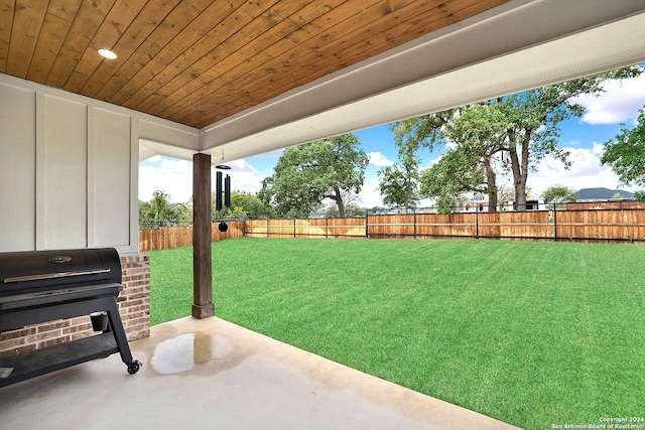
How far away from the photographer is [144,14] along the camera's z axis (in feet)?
5.43

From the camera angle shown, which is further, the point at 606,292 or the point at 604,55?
the point at 606,292

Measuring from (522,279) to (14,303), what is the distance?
20.9 feet

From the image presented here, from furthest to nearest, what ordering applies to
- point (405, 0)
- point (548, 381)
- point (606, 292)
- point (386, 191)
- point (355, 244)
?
point (386, 191) > point (355, 244) > point (606, 292) > point (548, 381) > point (405, 0)

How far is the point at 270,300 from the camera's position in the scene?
479cm

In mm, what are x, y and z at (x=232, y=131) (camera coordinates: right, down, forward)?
(-1032, -957, 3412)

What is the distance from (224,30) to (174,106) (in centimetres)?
158

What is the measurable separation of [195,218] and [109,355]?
5.78 feet

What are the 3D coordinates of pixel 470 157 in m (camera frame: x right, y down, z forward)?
(4.89, -1.90, 9.88)

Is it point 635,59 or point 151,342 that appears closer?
point 635,59

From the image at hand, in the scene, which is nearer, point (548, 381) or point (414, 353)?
point (548, 381)

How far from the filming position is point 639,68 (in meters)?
5.92

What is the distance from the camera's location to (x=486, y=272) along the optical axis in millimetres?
5672

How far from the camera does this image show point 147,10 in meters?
1.62

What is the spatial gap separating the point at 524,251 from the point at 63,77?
841 cm

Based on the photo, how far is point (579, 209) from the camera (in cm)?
717

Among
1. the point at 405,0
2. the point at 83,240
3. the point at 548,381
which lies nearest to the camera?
the point at 405,0

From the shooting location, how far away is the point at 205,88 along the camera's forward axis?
2.64m

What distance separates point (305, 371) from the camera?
8.32 feet

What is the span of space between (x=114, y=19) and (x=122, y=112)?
1.73 m

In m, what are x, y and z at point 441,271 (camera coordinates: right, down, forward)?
(2.40, 1.13, 5.99)

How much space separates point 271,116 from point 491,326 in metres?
3.45

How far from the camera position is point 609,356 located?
2750mm
